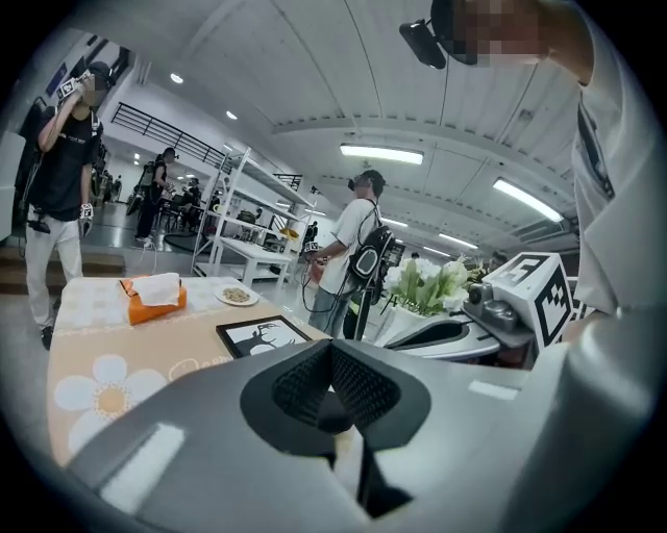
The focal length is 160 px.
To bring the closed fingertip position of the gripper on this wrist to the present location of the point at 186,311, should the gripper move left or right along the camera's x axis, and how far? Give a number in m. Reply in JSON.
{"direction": "left", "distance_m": 0.364}

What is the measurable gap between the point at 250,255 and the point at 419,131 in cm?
239.9

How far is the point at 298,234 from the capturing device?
3.317 metres

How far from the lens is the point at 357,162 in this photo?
283.8cm

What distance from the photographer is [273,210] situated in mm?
2875

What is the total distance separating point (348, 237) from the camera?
3.246 feet

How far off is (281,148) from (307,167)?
940 millimetres

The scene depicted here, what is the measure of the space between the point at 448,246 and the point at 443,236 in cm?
36.8

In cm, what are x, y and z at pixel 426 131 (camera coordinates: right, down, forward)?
(116.3, -156.0, 135.6)

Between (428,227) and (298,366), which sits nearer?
(298,366)

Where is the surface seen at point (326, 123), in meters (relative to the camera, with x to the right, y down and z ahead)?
(-0.026, -2.082, 1.884)

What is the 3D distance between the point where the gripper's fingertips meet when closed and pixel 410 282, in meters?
0.206

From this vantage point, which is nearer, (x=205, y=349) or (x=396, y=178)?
(x=205, y=349)

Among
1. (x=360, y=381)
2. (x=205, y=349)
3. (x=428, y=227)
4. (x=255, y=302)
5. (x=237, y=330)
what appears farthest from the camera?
(x=428, y=227)

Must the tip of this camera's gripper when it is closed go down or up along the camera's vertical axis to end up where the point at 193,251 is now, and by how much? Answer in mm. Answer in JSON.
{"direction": "up", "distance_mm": 248}

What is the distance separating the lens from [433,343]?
118 mm

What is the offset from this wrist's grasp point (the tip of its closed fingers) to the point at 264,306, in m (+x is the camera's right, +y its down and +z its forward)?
(-0.228, 0.097, 0.397)

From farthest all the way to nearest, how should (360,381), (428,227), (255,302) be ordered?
(428,227), (255,302), (360,381)

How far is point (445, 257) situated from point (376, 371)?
5.489 meters

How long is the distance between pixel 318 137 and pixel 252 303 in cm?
298.9

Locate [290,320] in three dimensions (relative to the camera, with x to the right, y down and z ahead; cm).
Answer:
(-12.4, 18.7, 48.7)

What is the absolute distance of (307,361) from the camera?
7.9 cm

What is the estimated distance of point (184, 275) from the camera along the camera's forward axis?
183.4 cm

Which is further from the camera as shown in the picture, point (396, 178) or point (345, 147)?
point (396, 178)

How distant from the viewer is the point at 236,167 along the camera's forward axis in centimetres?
200.7

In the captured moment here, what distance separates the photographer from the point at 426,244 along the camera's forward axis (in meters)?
4.360

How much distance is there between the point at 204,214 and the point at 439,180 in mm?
4018
